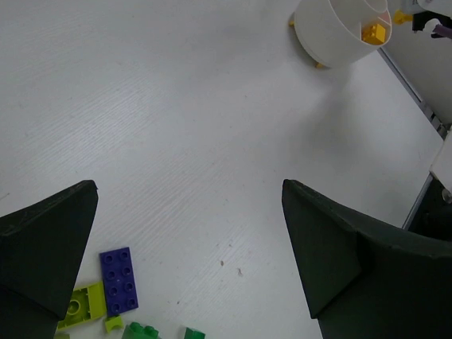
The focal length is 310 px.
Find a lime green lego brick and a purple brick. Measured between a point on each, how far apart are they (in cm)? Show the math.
Lime green lego brick: at (87, 306), depth ~ 29.7 cm
Purple brick: at (114, 261), depth ~ 32.6 cm
Difference in the image plane ~ 3.9 cm
Depth difference = 32.6 - 29.7 = 2.9 cm
Straight-line distance = sqrt(difference in the image plane**2 + depth difference**2) = sqrt(3.9**2 + 2.9**2) = 4.9 cm
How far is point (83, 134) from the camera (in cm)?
35.5
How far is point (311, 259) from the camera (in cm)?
11.2
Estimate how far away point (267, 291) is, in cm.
39.9
